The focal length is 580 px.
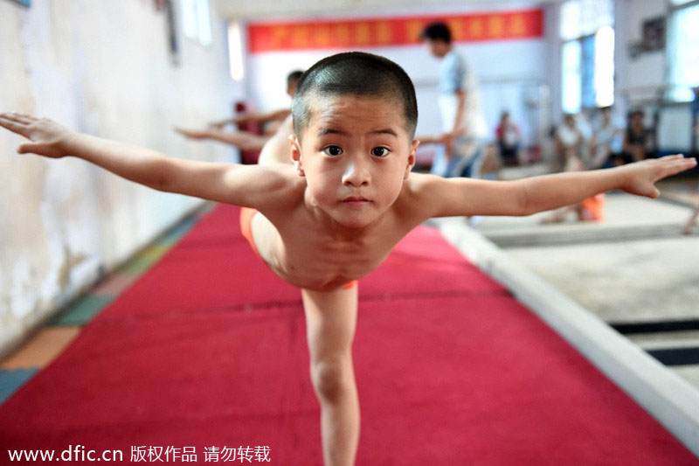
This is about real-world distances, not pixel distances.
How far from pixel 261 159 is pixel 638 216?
4304mm

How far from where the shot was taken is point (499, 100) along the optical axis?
11625 millimetres

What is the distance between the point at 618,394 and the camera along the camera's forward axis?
184 centimetres

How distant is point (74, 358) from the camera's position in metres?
2.22

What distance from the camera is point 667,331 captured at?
2576mm

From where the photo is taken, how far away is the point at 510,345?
225 centimetres

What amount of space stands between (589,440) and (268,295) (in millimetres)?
1719

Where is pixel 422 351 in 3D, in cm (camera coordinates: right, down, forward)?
(28, 45, 222)

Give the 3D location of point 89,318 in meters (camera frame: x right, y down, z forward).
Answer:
(-1.25, 0.41, 2.80)

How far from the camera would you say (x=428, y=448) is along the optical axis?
1.58m

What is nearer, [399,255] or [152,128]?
[399,255]

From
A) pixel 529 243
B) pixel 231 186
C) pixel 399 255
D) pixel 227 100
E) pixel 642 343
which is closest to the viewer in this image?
pixel 231 186

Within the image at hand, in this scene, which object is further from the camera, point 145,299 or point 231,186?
point 145,299

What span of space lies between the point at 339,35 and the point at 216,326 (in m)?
9.51

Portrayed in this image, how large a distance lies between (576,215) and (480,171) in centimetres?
307

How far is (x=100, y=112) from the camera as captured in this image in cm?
373

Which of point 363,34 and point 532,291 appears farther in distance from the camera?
point 363,34

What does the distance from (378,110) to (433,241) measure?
10.9 ft

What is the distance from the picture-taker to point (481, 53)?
11422 millimetres

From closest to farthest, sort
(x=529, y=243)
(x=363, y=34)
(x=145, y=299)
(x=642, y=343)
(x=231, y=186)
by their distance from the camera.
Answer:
(x=231, y=186)
(x=642, y=343)
(x=145, y=299)
(x=529, y=243)
(x=363, y=34)

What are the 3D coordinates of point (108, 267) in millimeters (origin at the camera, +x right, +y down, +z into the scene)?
(-1529, 216, 3705)

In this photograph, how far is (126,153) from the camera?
1211 millimetres

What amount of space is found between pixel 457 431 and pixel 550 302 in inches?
41.7
